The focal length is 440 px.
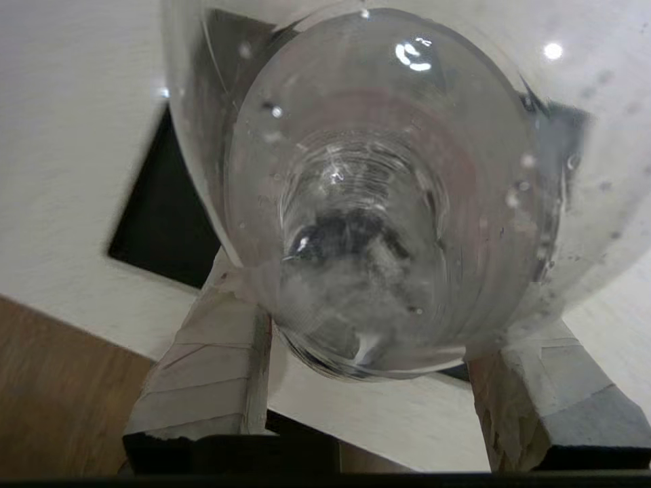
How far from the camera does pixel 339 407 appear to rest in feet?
1.162

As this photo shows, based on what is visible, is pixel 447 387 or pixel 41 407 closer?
pixel 447 387

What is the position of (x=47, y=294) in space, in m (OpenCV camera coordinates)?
(-0.249, 0.045, 0.389)

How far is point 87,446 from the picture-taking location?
118.6 cm

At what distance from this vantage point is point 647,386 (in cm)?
33.3

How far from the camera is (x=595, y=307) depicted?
0.346 meters

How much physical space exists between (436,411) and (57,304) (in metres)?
0.338

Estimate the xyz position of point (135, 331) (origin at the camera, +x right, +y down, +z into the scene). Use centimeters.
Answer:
(-16.5, 7.6, 37.8)

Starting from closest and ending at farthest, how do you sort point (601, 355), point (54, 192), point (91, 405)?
point (601, 355)
point (54, 192)
point (91, 405)

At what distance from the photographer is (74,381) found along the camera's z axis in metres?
1.207

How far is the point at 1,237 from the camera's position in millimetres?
401

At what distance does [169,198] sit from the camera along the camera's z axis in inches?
15.32

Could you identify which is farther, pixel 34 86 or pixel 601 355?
pixel 34 86

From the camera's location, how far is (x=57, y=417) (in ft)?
3.977

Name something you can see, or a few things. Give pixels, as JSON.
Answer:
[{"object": "bottle", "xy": [378, 190]}]

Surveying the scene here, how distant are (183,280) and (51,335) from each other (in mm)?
1087

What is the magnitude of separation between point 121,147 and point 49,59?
0.400 ft

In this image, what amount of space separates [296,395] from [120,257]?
0.642 ft
